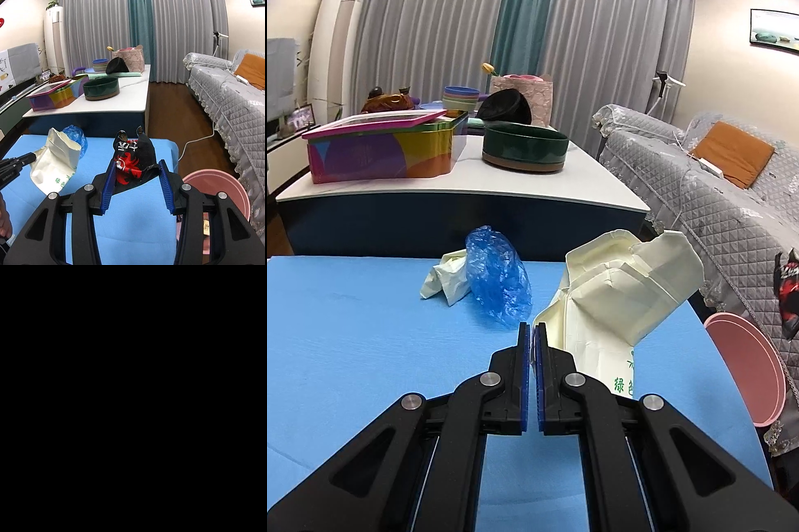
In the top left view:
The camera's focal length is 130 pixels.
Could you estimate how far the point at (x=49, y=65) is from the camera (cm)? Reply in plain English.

Relative to the camera, the point at (x=49, y=65) sits at a depth of 150.3cm.

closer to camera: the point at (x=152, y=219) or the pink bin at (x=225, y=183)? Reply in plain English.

The nearer to the camera, of the point at (x=152, y=219) and the pink bin at (x=225, y=183), is the point at (x=152, y=219).

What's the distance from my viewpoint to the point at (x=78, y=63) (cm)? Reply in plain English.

The camera is separated from the point at (x=78, y=63) by 194.1cm.

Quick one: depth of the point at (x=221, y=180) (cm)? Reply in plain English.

The camera is separated from the point at (x=221, y=180) by 29.6cm.

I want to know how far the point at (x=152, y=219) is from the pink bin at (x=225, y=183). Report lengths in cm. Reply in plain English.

The real-world distance between the point at (x=152, y=219) and the pink bin at (x=225, y=183) is approximately 26.3cm.

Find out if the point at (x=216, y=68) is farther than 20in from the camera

Yes

